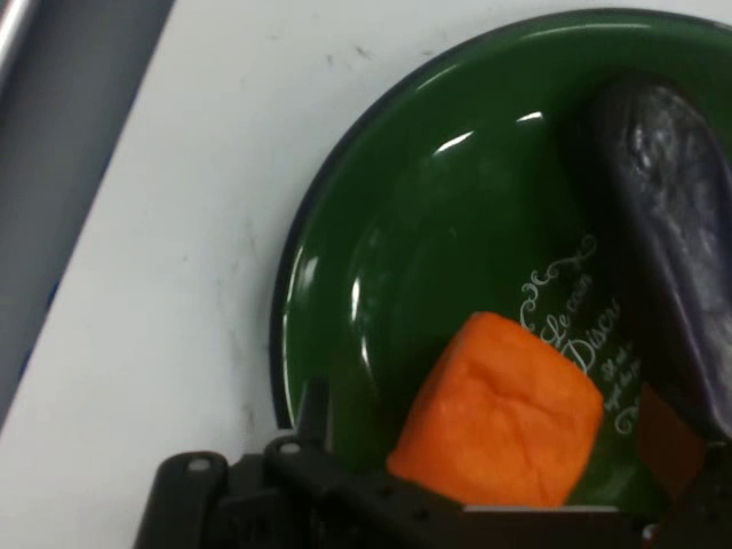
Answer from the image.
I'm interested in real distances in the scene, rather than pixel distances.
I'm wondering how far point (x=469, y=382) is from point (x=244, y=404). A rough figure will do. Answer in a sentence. The vector from point (x=244, y=404) to point (x=469, y=382) has a length of 9 centimeters.
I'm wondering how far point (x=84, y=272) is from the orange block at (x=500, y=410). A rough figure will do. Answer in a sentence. The vector from the orange block at (x=500, y=410) to point (x=84, y=272) has a length of 16 centimeters.
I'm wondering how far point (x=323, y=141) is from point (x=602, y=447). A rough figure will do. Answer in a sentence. The vector from point (x=602, y=447) to point (x=323, y=141) has a length of 15 centimeters.
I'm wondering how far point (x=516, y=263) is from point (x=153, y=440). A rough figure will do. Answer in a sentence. The vector from point (x=153, y=440) to point (x=516, y=263) has a length of 14 centimeters.
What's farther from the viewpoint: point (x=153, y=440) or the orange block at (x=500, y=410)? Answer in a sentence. When point (x=153, y=440) and the orange block at (x=500, y=410) are compared by camera distance, the farther is point (x=153, y=440).
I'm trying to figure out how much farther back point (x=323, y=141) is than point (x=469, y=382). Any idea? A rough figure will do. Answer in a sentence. The distance from the camera to point (x=323, y=141) minus the distance to point (x=469, y=382) comes out to 5 centimeters.
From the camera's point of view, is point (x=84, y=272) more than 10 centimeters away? yes
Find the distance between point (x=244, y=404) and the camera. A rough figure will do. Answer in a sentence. Measured from the camera, point (x=244, y=404) is 25 centimeters away.
